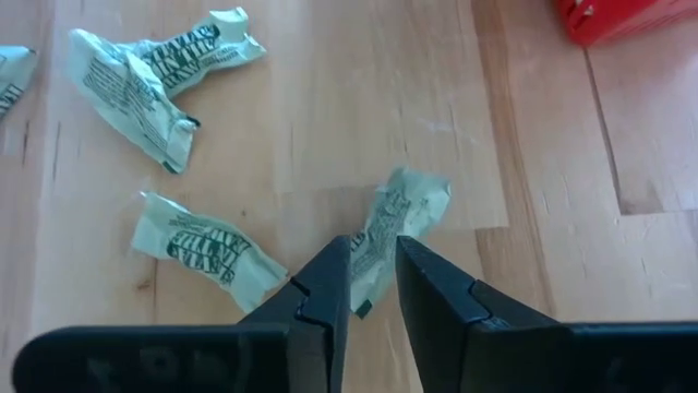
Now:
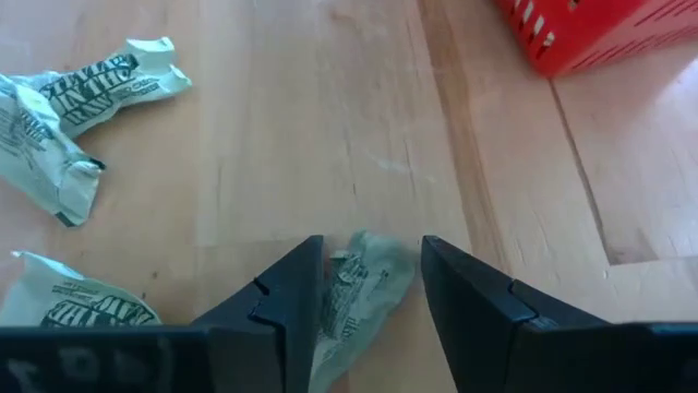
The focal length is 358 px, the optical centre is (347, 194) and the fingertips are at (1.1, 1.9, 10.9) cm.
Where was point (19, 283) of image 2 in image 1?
[144, 216]
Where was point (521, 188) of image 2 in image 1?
[550, 149]
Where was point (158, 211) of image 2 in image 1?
[243, 162]
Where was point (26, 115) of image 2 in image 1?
[138, 80]
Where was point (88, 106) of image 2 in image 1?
[181, 71]
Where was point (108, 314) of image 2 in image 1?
[218, 242]
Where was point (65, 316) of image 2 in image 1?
[185, 242]
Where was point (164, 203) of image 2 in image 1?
[247, 155]
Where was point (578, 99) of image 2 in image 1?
[609, 68]
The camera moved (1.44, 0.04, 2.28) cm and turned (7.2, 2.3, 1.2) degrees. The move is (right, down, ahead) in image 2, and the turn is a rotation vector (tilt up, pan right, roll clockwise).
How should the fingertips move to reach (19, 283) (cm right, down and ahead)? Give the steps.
Same point in image 1: (144, 216)
Lens distortion: small
Corrected for the turn = (144, 216) rotated by (-7.2, -2.3, -1.2) degrees = (122, 267)
Parallax in x = 122 - 19 = 103 px
Pixels from centre = 122 - 347 = -225 px
Depth = (focal length * move right - pixels from centre * move ahead) / parallax = (358 * 1.44 - (-225) * 2.28) / 103 = (515.52 - (-513)) / 103 = 1028.52 / 103 = 10.0 cm
Right of the camera = (x - centre x) * depth / focal length = (19 - 347) * 10.0 / 358 = -9.2 cm
Down from the camera = (y - centre y) * depth / focal length = (283 - 194) * 10.0 / 358 = 2.5 cm
Offset = (right, down, depth) - fingertips = (-9.2, 2.5, 10.0) - (1.1, 1.9, 10.9) = (-10.3, 0.6, -0.9) cm
If I closed now, would that point be between the fingertips? no
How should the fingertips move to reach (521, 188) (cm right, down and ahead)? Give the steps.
Same point in image 1: (550, 149)
Lens distortion: small
Corrected for the turn = (550, 149) rotated by (-7.2, -2.3, -1.2) degrees = (529, 191)
Parallax in x = 529 - 521 = 8 px, too small to triangulate
Depth ~ 12.0 cm
Right of the camera = (x - centre x) * depth / focal length = (521 - 347) * 12.0 / 358 = 5.8 cm
Down from the camera = (y - centre y) * depth / focal length = (188 - 194) * 12.0 / 358 = -0.2 cm
Offset = (right, down, depth) - fingertips = (5.8, -0.2, 12.0) - (1.1, 1.9, 10.9) = (4.7, -2.1, 1.1) cm
If I closed now, would that point be between the fingertips? no
